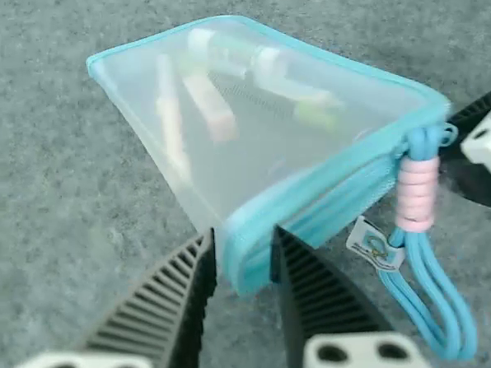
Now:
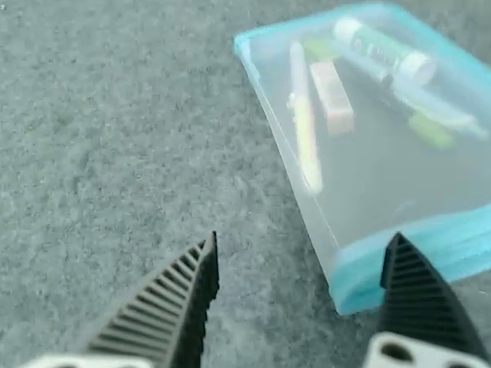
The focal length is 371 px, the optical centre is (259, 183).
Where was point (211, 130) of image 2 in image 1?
[83, 173]
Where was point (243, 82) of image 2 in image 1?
[119, 118]
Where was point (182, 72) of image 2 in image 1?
[49, 106]
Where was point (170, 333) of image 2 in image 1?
on the gripper
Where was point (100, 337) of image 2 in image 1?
on the gripper
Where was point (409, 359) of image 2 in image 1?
on the gripper
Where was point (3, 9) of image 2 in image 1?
out of view
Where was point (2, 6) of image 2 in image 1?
out of view
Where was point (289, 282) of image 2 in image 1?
hidden
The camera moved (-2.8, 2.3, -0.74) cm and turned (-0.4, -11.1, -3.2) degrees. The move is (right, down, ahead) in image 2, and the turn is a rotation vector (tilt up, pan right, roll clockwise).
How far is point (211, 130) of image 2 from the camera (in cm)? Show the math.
In image 1: (83, 173)
Lens distortion: small
With the camera's turn undone = (83, 173) rotated by (0.4, 11.1, 3.2) degrees = (165, 164)
Shift in x = 165 - 211 = -46 px
Pixels from centre = 165 - 259 = -94 px
Depth = (focal length * move right - pixels from centre * move ahead) / shift = (371 * (-2.8) - (-94) * (-0.74)) / (-46) = (-1038.8 - 69.56) / (-46) = -1108.36 / (-46) = 24.1 cm
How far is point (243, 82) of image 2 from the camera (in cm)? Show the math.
In image 1: (119, 118)
Lens distortion: small
With the camera's turn undone = (119, 118) rotated by (0.4, 11.1, 3.2) degrees = (200, 113)
Shift in x = 200 - 243 = -43 px
Pixels from centre = 200 - 259 = -59 px
Depth = (focal length * move right - pixels from centre * move ahead) / shift = (371 * (-2.8) - (-59) * (-0.74)) / (-43) = (-1038.8 - 43.66) / (-43) = -1082.46 / (-43) = 25.2 cm
